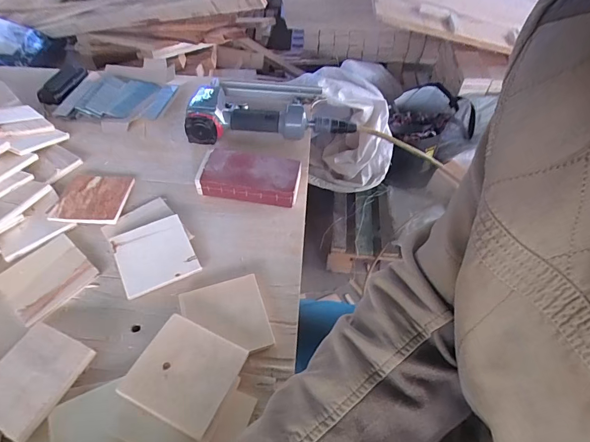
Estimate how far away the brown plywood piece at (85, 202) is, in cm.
53.0
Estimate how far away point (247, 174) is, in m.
0.531
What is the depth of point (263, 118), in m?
0.621
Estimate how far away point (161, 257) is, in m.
0.469
